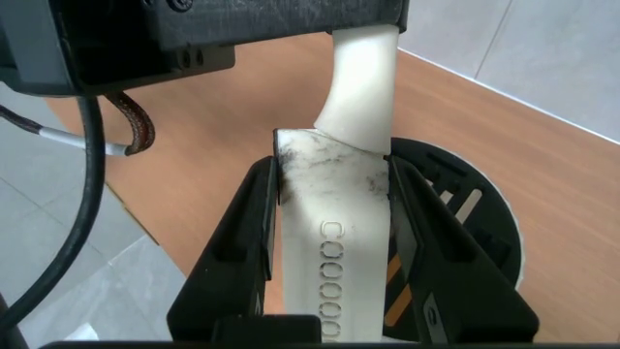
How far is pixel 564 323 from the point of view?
34.1 centimetres

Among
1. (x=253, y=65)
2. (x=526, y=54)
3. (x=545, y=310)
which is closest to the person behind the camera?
(x=545, y=310)

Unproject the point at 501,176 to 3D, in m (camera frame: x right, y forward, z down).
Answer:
(0.288, 0.469, 0.005)

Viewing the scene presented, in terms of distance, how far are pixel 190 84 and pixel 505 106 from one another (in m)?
0.597

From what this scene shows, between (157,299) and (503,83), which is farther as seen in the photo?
(157,299)

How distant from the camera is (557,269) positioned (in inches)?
14.93

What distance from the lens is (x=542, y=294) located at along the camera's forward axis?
362mm

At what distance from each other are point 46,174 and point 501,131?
3.593 feet

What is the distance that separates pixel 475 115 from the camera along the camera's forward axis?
0.556m

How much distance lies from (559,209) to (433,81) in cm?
30.6

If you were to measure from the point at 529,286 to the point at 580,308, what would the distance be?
52mm

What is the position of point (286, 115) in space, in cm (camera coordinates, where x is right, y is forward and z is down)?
(-3.9, 57.5, -10.4)

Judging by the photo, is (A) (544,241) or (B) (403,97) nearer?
(A) (544,241)

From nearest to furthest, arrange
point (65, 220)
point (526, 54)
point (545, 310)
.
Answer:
point (545, 310), point (526, 54), point (65, 220)

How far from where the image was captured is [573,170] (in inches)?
18.68

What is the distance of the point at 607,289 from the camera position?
1.190 ft

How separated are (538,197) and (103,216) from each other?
46.94 inches

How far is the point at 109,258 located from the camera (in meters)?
1.171

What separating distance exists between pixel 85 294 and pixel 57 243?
310 millimetres

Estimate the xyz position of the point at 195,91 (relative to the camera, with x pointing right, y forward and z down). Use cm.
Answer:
(-22.6, 63.6, -16.5)

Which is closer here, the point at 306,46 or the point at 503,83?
the point at 503,83

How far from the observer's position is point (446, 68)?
0.599 metres

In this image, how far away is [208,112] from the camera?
59.1 cm
